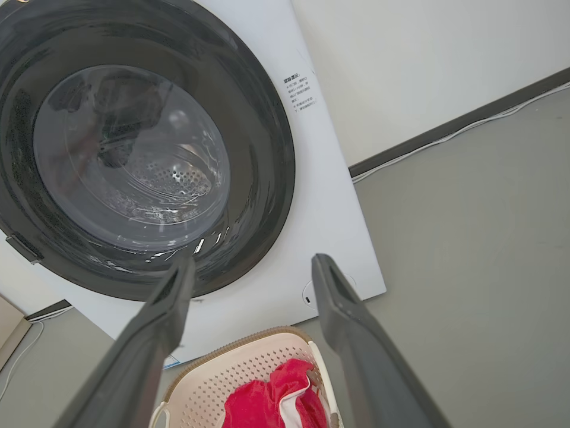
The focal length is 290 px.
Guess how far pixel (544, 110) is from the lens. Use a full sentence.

Seen from the camera, pixel (544, 110) lies at a depth of 867 mm.

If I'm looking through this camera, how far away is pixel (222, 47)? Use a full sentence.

The camera is separated from pixel (222, 47) by 334 mm.

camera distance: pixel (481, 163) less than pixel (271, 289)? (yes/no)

No

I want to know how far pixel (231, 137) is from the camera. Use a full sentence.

The distance from the camera to pixel (231, 137) is 401 mm.

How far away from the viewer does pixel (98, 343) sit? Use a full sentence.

In this image, the depth of pixel (98, 343) is roughly 907 mm.

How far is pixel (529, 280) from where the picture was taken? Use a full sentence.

In camera coordinates, pixel (529, 280) has a depth of 549 mm.

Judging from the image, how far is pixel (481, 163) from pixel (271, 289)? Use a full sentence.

A string stretched from pixel (481, 163) to pixel (271, 289) would measure 647 mm.

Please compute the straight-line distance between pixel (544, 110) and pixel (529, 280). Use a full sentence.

The straight-line distance between pixel (544, 110) and pixel (529, 280) is 589 mm.

